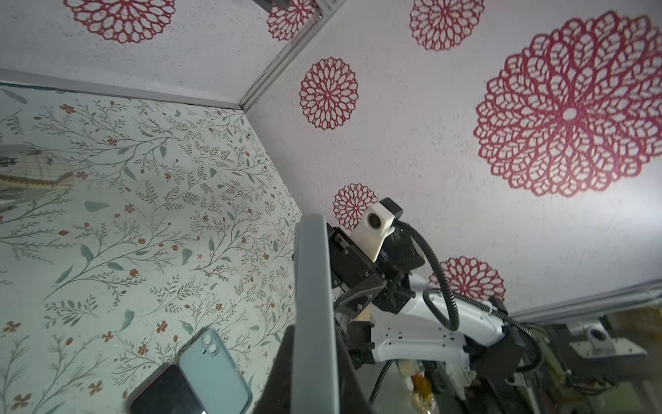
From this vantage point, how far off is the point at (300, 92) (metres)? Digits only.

0.814

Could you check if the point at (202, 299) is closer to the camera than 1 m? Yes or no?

yes

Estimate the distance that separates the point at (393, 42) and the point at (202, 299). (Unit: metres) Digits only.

0.782

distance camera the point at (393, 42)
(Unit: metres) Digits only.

0.668

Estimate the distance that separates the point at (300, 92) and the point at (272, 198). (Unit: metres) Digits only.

0.368

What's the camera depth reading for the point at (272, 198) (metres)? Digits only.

0.736

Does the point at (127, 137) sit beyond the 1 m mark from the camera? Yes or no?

no

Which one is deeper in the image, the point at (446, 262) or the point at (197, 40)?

point at (446, 262)

